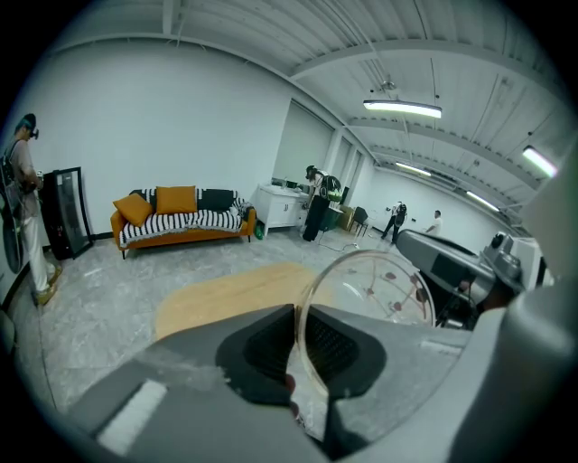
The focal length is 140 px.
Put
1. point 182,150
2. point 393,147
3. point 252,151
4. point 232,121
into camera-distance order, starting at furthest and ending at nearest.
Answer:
point 393,147 → point 252,151 → point 232,121 → point 182,150

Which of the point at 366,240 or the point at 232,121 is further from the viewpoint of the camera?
the point at 366,240

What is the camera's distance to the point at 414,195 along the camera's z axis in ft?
12.624

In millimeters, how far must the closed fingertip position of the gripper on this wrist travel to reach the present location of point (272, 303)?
654

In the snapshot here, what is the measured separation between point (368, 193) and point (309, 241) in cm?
416.8

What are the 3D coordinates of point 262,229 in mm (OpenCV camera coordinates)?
(-563, -131, 2459)

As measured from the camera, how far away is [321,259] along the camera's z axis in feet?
6.969

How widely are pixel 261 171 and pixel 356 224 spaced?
334.0 cm

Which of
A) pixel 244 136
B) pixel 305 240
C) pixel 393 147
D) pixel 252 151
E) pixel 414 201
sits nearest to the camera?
pixel 244 136

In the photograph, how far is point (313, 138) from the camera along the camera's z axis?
2.710 meters

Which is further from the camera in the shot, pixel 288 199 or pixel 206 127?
pixel 288 199

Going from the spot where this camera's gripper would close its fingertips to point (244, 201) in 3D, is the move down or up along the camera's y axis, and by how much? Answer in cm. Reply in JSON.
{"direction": "up", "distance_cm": 58.7}

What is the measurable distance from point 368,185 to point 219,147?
5323 millimetres

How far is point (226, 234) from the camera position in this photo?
1.635 m

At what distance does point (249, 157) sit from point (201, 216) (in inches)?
47.89

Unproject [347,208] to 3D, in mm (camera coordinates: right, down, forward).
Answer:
(1610, -834, 3859)

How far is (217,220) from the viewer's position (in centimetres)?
156.3

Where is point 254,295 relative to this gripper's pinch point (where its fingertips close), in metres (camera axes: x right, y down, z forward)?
(-0.221, 0.269, 0.589)

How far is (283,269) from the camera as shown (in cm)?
95.8

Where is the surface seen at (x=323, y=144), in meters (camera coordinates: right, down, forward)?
(0.758, -2.283, 2.959)

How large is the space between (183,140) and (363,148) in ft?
15.588

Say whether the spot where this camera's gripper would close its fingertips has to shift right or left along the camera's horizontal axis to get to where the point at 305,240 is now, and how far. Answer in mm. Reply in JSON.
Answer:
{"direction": "right", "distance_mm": 231}

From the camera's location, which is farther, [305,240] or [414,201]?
[414,201]

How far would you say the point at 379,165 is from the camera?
452.7 centimetres

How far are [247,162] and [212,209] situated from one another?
0.941 m

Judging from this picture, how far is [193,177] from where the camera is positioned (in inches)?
62.91

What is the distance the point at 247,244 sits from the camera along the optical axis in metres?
1.951
